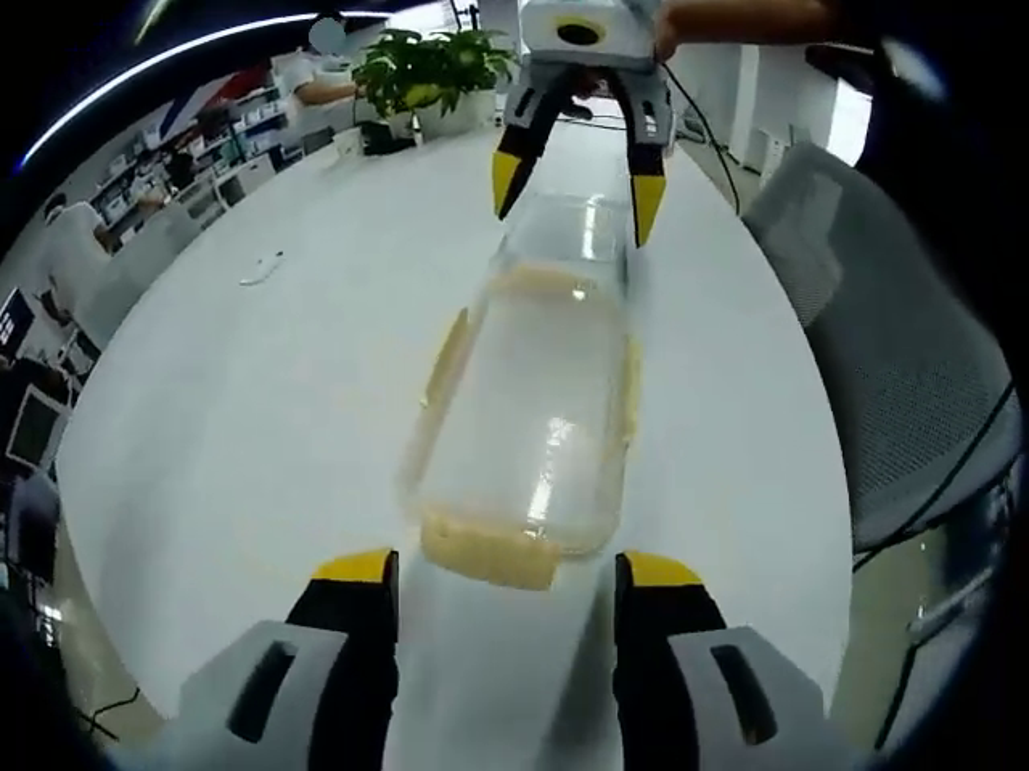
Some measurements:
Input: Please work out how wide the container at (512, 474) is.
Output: 4.8 in
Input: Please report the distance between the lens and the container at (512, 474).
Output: 6.6 in
